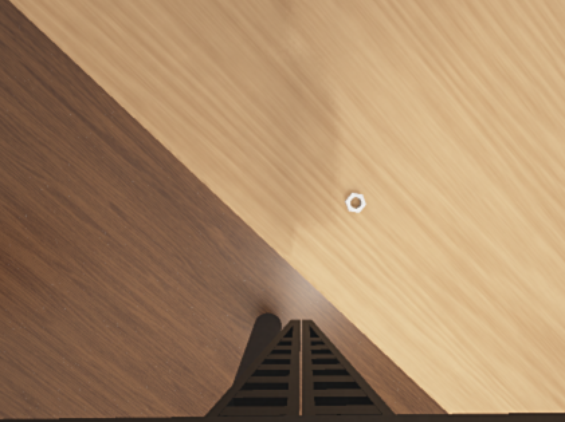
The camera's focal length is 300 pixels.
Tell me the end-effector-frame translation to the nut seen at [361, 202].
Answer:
33 mm to the right, 50 mm up, 45 mm forward
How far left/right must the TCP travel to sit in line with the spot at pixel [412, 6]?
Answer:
56 mm to the right
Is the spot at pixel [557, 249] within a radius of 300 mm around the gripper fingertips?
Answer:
yes
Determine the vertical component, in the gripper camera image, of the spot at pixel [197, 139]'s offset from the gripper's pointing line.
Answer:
83 mm up
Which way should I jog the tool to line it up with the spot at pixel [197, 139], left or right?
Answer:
left
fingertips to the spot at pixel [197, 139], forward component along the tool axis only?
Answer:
49 mm
